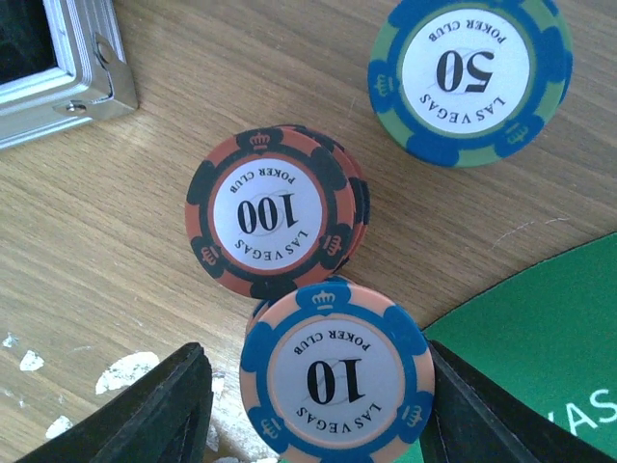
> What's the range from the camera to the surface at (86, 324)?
13.6cm.
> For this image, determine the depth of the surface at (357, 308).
7.6cm.
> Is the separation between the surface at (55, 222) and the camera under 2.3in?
No.
